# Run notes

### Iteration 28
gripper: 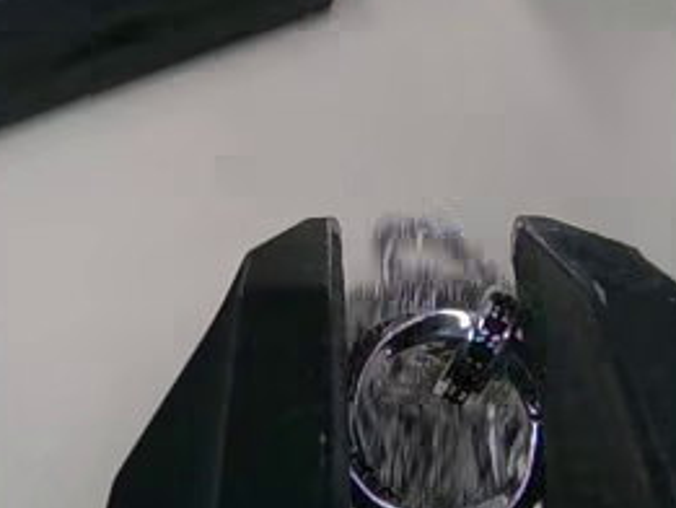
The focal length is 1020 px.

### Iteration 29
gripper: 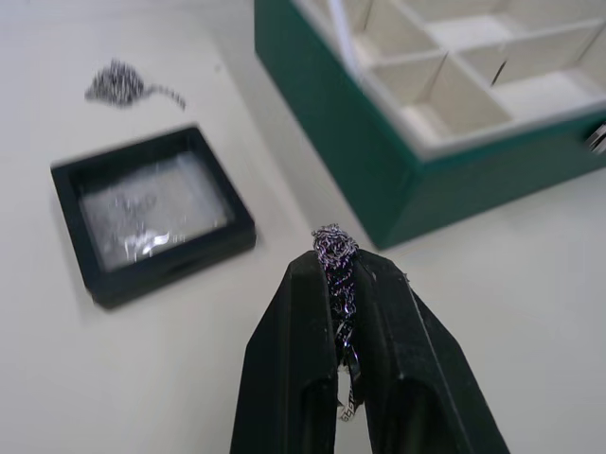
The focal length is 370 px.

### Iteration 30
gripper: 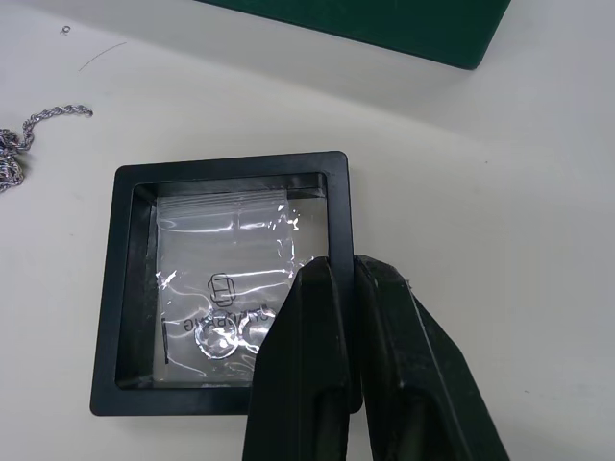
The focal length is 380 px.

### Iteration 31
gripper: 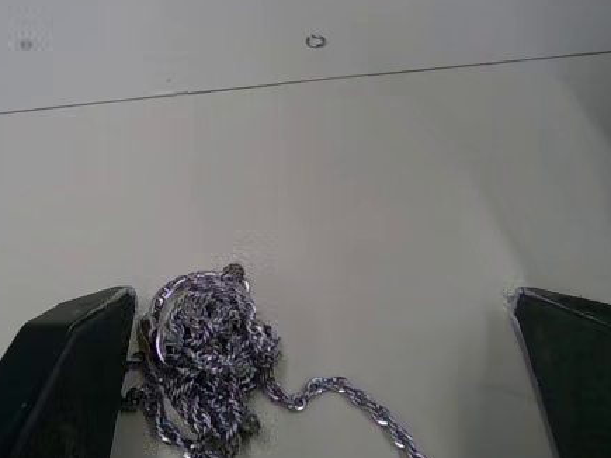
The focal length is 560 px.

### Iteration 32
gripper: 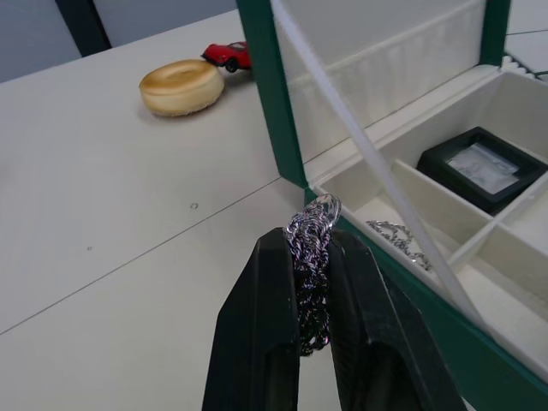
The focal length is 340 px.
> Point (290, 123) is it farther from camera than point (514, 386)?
Yes
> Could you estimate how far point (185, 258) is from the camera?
10.2 inches
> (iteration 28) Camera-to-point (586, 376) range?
3.0 inches
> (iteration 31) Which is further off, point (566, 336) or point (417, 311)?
Point (417, 311)
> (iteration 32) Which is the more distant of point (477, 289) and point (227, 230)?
Point (227, 230)
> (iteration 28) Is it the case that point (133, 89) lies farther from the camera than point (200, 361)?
Yes
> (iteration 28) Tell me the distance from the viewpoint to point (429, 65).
5.8 inches
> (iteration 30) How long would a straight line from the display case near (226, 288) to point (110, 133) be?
3.3 inches
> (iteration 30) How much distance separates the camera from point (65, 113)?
5.8 inches
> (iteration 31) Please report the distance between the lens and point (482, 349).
4.1 inches
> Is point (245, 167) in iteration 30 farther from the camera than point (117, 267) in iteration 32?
No
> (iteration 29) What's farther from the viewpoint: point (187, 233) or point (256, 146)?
Point (256, 146)
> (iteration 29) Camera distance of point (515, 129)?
5.5 inches
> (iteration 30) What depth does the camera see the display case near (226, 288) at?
4.1 inches
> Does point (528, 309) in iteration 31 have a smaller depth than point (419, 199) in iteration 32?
Yes
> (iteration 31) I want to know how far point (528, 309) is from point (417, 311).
0.8 inches
